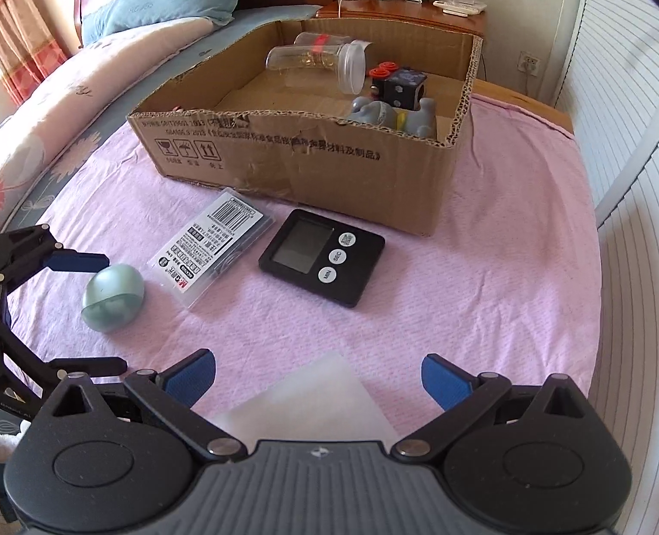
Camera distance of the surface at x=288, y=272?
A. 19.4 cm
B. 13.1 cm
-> A
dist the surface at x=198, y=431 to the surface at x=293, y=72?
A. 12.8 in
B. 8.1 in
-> A
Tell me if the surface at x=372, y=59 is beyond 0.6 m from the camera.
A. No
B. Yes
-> A
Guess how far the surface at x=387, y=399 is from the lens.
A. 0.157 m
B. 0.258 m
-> A
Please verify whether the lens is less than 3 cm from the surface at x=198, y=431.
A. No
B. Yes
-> A
